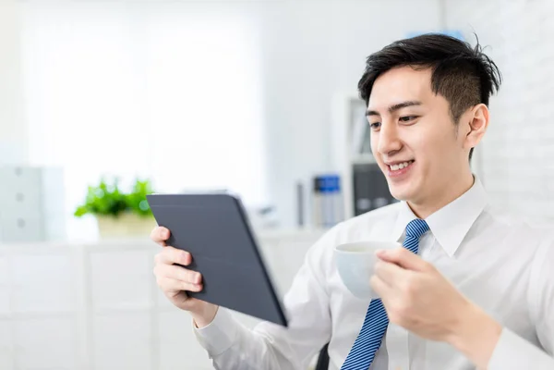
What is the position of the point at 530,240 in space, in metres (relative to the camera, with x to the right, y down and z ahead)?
(0.53, 0.12, 1.15)

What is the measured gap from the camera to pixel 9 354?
2.65 metres

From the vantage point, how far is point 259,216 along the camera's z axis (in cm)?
290

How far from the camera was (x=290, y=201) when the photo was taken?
3.17 meters

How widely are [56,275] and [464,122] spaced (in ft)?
7.08

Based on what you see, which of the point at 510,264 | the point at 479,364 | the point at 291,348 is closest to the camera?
the point at 479,364

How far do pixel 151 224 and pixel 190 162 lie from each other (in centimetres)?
49

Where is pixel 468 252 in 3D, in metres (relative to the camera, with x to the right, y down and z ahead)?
(0.41, 0.14, 1.17)

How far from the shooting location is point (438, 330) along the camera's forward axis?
858mm

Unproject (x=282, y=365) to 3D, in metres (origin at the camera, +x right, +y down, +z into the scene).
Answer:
(0.01, 0.44, 1.33)

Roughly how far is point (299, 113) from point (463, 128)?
2013mm

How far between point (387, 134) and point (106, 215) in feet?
6.30

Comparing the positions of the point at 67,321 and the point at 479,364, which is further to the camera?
the point at 67,321

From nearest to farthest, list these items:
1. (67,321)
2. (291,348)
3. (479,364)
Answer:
(479,364)
(291,348)
(67,321)

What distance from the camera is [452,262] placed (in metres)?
1.16

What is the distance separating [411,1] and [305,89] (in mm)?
820

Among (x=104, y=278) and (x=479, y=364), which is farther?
(x=104, y=278)

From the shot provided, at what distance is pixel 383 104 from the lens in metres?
1.17

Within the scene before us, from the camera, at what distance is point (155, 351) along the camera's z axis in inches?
107

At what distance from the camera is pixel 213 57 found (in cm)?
314

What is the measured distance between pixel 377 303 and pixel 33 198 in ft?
7.16

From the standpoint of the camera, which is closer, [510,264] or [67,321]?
[510,264]

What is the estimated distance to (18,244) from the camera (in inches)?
105
